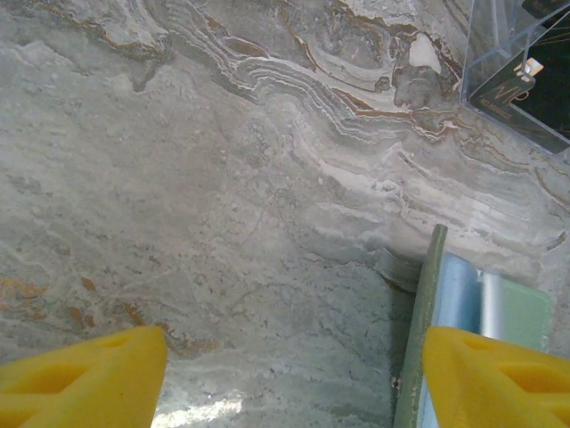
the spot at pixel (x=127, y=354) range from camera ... 7.5 cm.
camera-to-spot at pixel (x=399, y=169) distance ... 16.1 cm.
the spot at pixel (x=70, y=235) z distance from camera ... 10.2 cm.
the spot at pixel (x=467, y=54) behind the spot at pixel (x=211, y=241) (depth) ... 6.4 cm.
